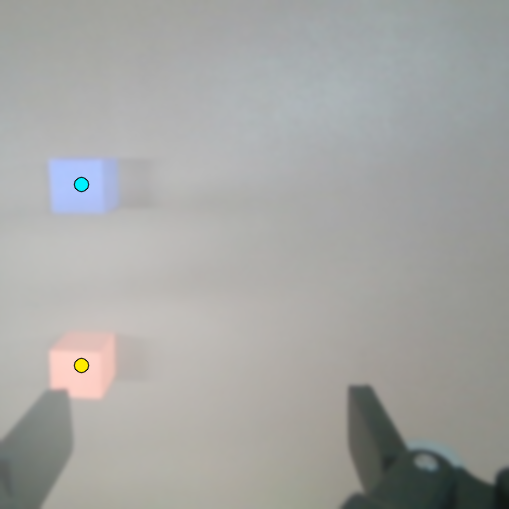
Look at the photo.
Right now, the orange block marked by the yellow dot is 0.448 meters from the gripper tips.
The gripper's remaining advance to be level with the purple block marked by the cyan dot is 0.367 meters.
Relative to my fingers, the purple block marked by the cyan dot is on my left.
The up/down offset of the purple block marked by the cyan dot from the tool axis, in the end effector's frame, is 0.061 meters up.
